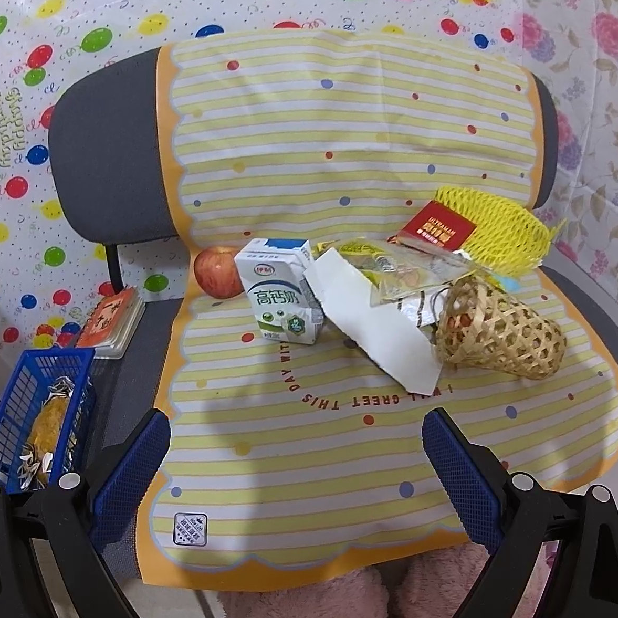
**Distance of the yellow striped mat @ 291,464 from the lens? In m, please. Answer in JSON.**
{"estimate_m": 0.252}

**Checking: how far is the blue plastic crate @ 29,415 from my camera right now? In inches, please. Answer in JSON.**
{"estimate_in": 10.3}

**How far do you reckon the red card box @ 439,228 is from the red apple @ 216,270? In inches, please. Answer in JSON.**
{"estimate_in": 11.7}

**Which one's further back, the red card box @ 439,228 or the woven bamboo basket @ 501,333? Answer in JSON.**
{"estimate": "red card box"}

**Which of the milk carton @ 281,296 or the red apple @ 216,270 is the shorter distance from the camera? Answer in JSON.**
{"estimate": "milk carton"}

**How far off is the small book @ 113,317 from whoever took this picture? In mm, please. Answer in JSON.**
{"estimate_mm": 371}

